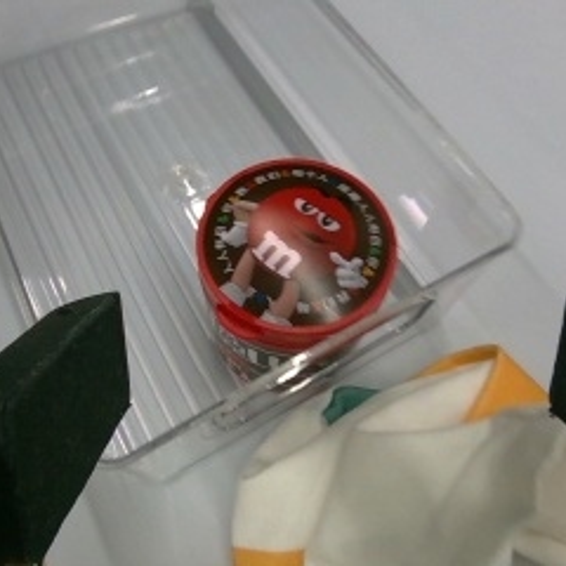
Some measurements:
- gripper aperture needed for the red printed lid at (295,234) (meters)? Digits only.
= 0.064
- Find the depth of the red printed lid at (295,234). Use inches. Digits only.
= 6.3
